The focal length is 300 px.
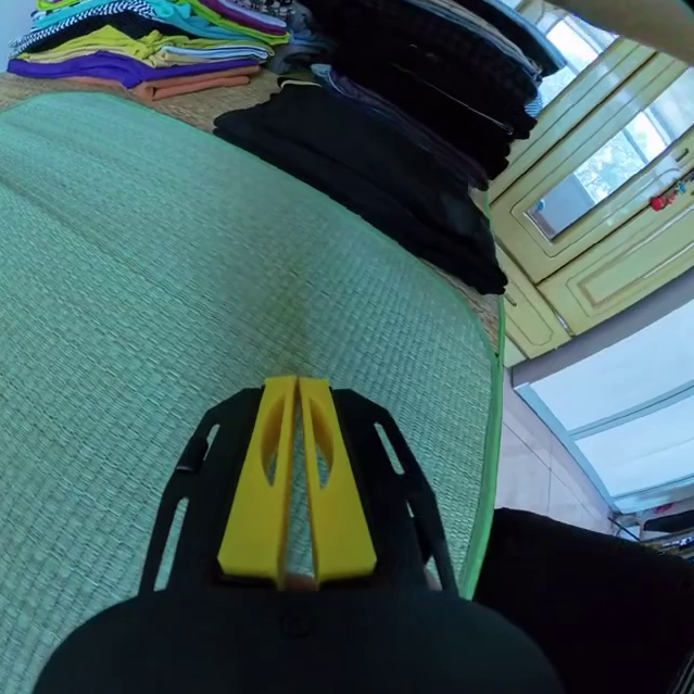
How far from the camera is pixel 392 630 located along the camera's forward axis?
4.0 cm

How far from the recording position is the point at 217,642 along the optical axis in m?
0.03

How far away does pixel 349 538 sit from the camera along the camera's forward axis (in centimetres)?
6.2

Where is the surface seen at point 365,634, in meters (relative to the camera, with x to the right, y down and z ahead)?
(0.005, 0.050, 0.039)

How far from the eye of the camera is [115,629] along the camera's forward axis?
0.095 feet

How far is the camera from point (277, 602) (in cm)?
4.2

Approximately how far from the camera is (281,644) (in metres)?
0.04

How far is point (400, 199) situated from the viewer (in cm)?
34.6

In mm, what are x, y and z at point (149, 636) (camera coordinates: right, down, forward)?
(-34, 51, 30)

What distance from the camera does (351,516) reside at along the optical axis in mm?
67

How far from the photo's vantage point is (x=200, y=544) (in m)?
0.05
